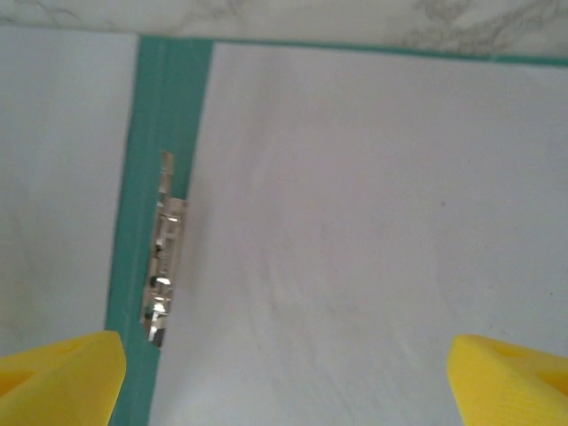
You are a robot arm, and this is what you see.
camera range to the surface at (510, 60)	0.155 m
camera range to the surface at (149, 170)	0.235 m
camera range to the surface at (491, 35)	0.158 m
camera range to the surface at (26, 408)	0.061 m
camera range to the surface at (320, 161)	0.191 m
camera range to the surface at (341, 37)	0.183 m
